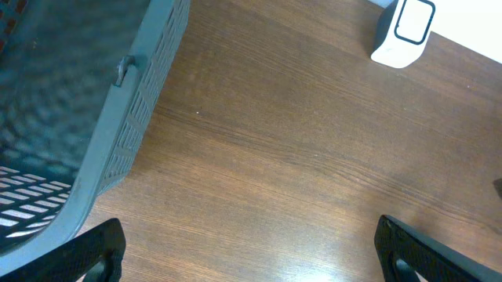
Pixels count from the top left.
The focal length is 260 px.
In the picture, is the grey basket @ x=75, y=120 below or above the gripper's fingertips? above
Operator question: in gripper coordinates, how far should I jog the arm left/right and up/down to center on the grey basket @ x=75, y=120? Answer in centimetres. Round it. left by 30 cm / down by 8 cm
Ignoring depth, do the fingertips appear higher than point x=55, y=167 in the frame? no
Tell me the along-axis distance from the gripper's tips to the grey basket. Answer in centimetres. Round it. around 33 cm
